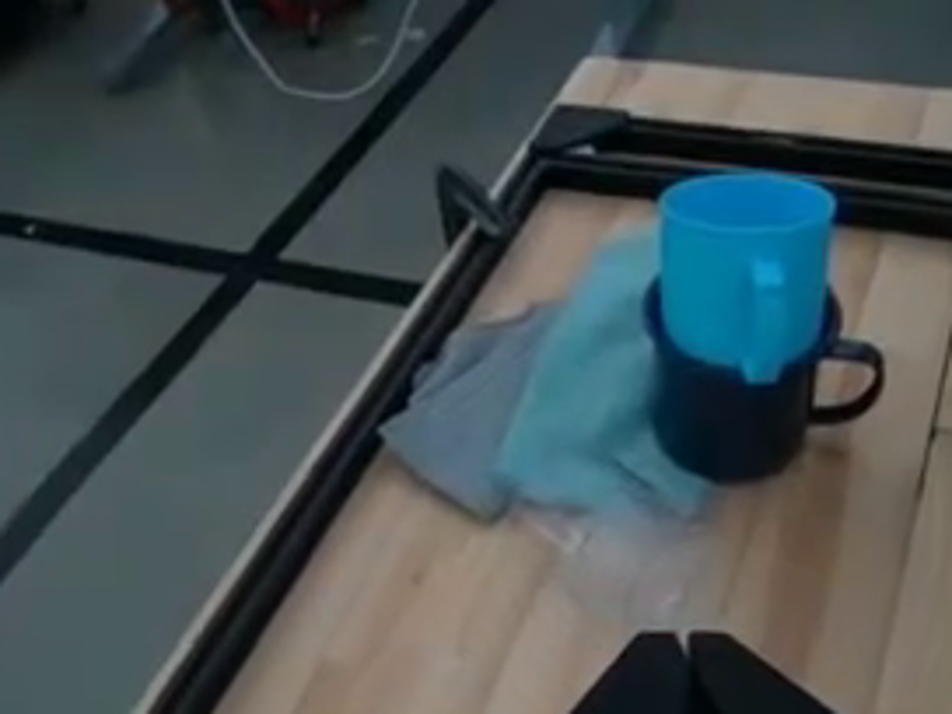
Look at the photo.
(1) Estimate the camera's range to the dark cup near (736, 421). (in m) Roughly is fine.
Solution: Approximately 0.59 meters
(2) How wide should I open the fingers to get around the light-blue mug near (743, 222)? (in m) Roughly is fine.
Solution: Approximately 0.08 meters
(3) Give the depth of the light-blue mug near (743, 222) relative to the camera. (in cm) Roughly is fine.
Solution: Approximately 57 centimeters
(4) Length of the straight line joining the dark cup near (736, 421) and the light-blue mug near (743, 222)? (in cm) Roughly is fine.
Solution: Approximately 10 centimeters
